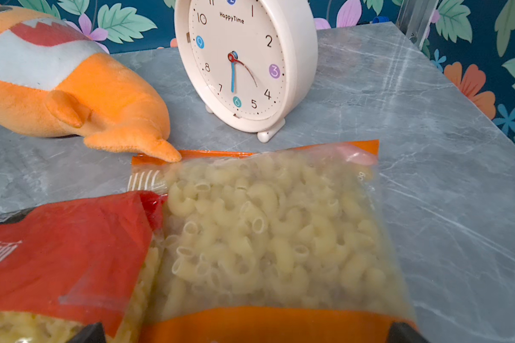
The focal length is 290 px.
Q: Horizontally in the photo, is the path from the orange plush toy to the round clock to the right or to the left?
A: right
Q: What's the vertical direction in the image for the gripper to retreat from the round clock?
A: down
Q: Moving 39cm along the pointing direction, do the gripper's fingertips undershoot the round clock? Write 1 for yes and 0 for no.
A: 0
